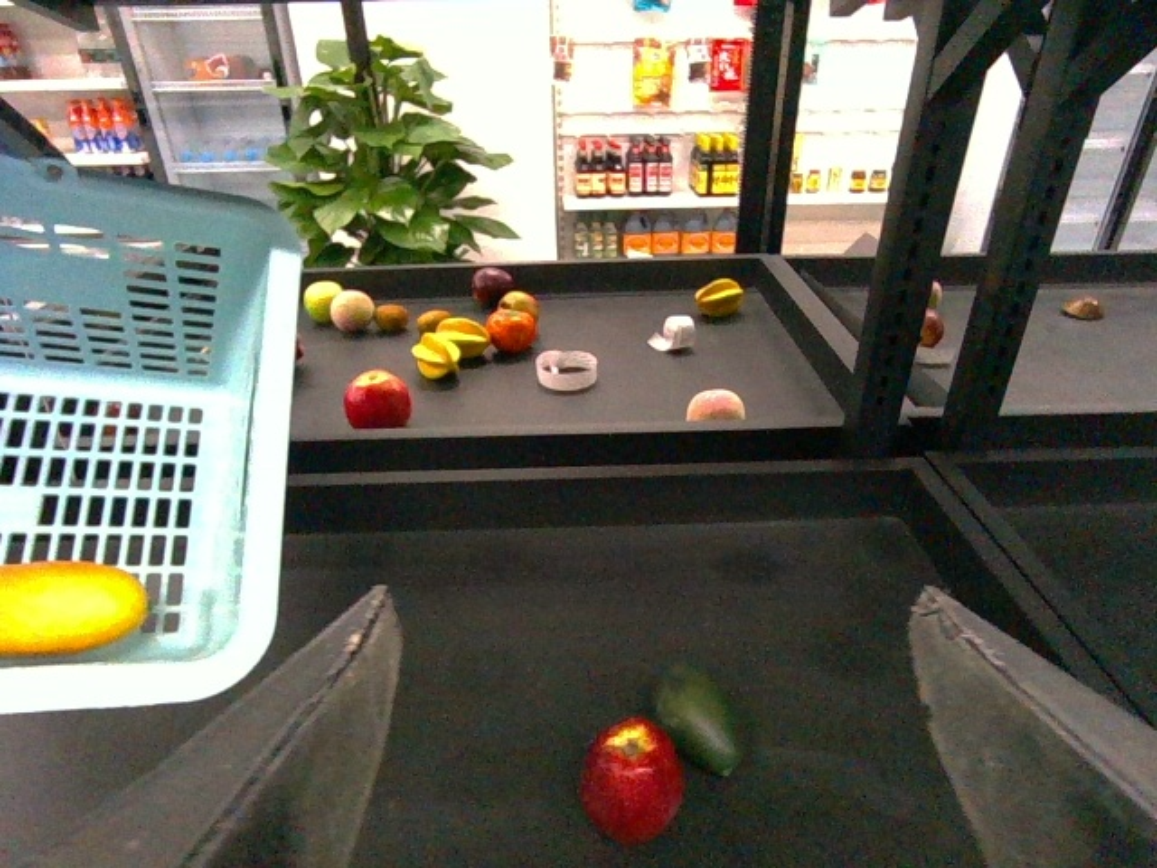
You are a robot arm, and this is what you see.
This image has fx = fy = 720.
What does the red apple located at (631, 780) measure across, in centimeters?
7.5 centimeters.
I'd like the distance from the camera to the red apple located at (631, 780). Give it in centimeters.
49.5 centimeters.
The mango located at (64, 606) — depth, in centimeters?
41.6 centimeters.
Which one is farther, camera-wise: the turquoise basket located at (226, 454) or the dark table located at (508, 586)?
The dark table.
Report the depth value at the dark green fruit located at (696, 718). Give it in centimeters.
56.2 centimeters.
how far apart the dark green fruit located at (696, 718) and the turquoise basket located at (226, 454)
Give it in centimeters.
41.7 centimeters.
